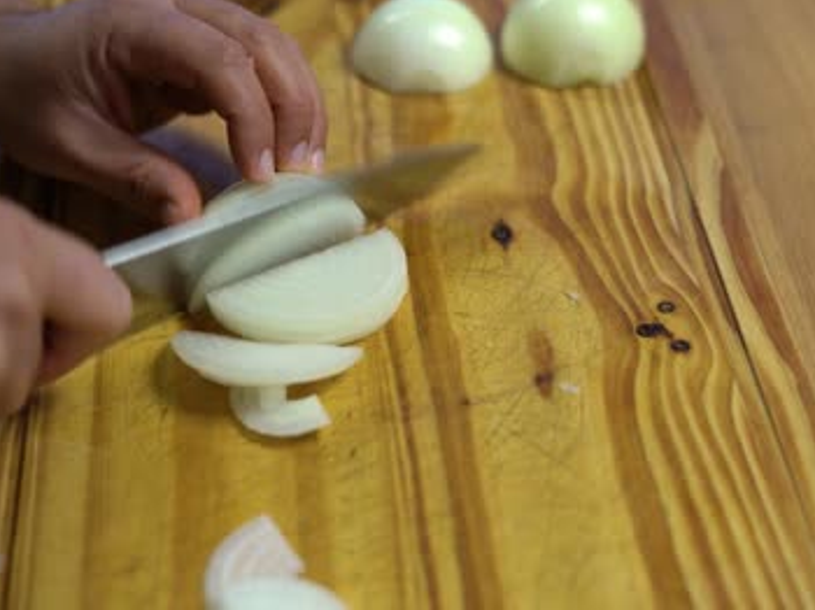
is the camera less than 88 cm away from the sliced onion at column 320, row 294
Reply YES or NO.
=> YES.
